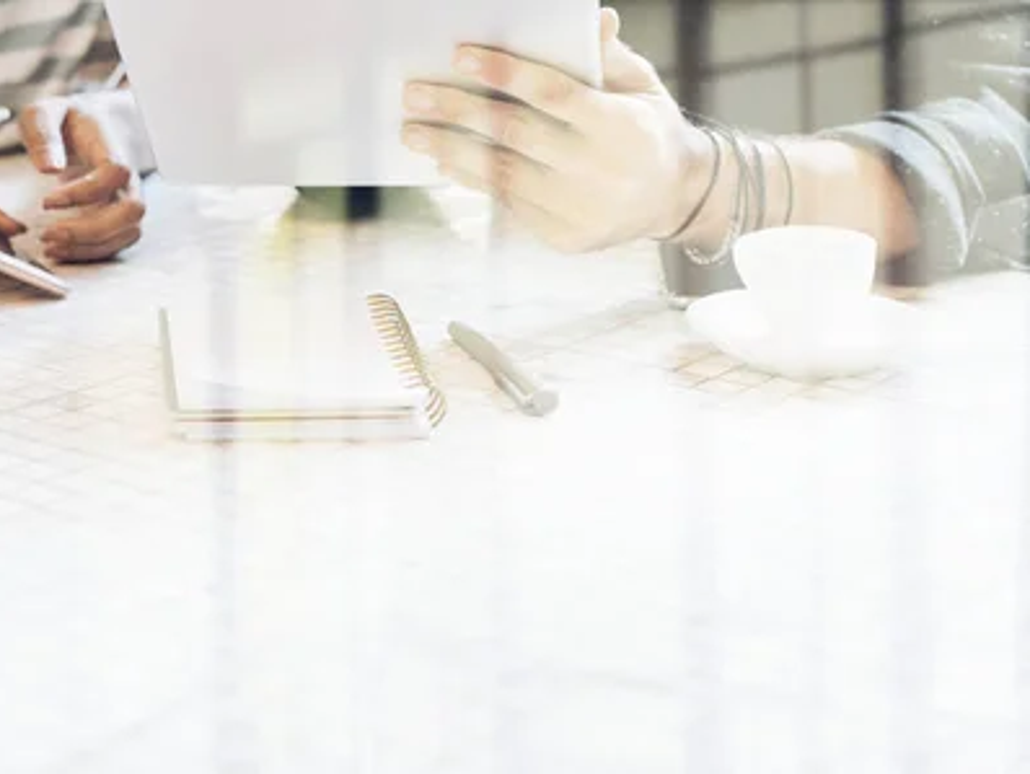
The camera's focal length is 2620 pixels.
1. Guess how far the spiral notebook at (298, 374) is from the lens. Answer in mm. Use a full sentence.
From the viewpoint of this photo, the spiral notebook at (298, 374) is 1440 mm away.
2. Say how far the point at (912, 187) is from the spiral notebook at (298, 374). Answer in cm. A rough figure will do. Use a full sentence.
Between the point at (912, 187) and the spiral notebook at (298, 374), the distance is 49 cm.
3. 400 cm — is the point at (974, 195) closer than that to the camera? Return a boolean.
True
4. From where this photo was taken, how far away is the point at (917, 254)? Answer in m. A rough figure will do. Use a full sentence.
In camera coordinates, the point at (917, 254) has a depth of 1.67 m.
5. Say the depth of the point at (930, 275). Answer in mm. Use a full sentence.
From the viewpoint of this photo, the point at (930, 275) is 1658 mm away.
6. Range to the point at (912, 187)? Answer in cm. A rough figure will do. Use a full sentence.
The point at (912, 187) is at a depth of 170 cm.
